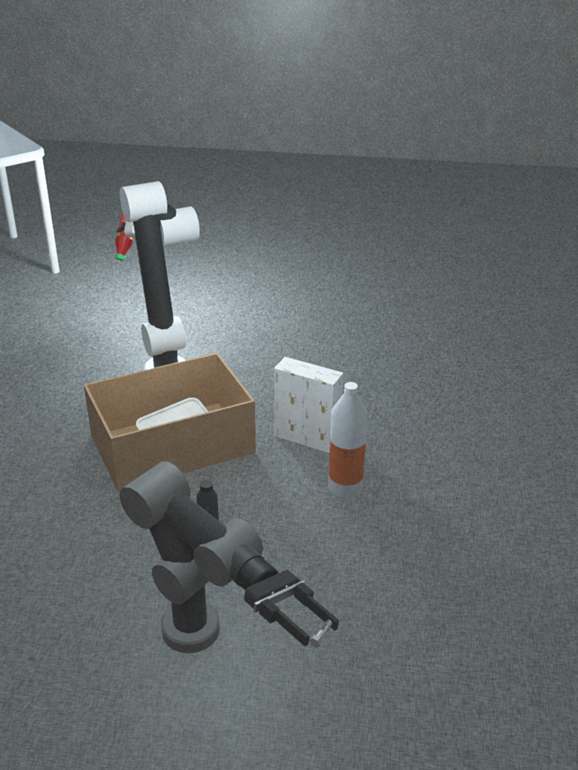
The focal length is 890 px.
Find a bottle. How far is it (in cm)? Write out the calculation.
Position in the image: (348, 444)
Opposite edges: (330, 439), (365, 440)
Size in pixels = sqrt((365 - 330)^2 + (440 - 439)^2) = 35 px
Physical size ≈ 8.4 cm
Depth = focal length * physical size / size in pixels = 890 * 8.4 / 35 = 213.6 cm
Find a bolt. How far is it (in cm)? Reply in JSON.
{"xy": [317, 638], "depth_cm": 153.8}
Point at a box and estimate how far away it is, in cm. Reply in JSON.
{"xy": [305, 402], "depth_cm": 233.0}
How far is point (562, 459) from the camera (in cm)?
236.5
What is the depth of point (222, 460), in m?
2.343
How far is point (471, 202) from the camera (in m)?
3.832
